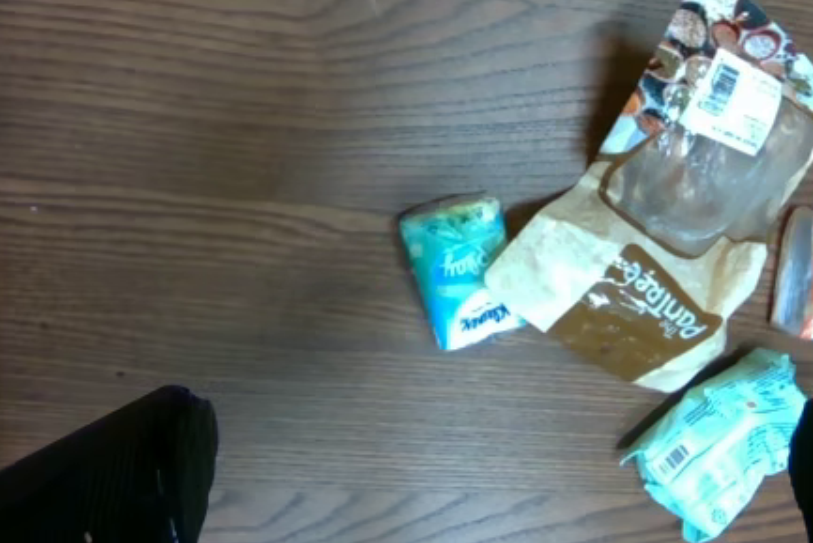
Right now, the white barcode label located at (731,111) is 24.3 cm from the gripper tips.
Right now, the packet located at (706,453) is 31.1 cm from the gripper tips.
